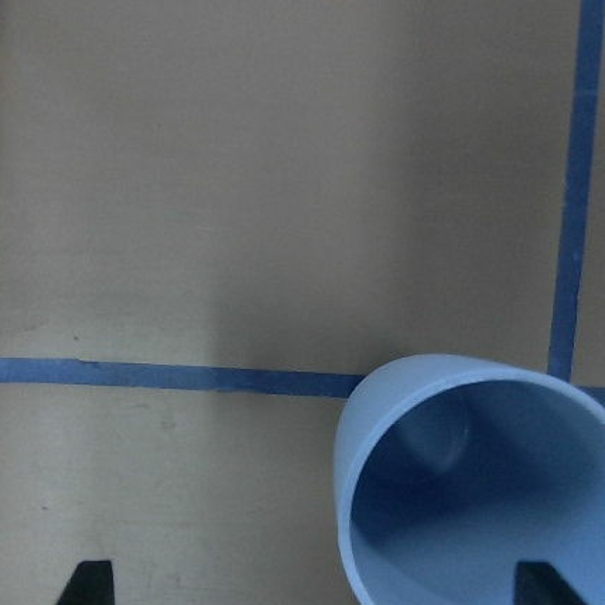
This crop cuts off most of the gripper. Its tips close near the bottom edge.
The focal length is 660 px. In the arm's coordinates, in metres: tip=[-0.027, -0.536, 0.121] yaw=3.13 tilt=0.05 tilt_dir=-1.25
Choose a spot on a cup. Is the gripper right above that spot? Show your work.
Cup: at (475, 467)
Going straight down, the gripper lands at: (295, 462)
Gap right in the image ≈ 0.071 m
Gap up in the image ≈ 0.000 m
Image right, in the arm's axes = (cos(yaw), sin(yaw)) = (cos(3.13), sin(3.13)) = (-1.000, 0.012)
Image up, in the arm's axes = (-sin(yaw), cos(yaw)) = (-0.012, -1.000)
Move = gap right * image right + gap up * image up = 0.071 * (-1.000, 0.012) + 0.000 * (-0.012, -1.000) = (-0.071, 0.001) m
New position = tip + move = (-0.027, -0.536) + (-0.071, 0.001) = (-0.098, -0.535) m
Length of the move = sqrt((-0.071)^2 + 0.001^2) = 0.071 m
Lined up (within 0.02 m)? 0.071 >= 0.02, so no
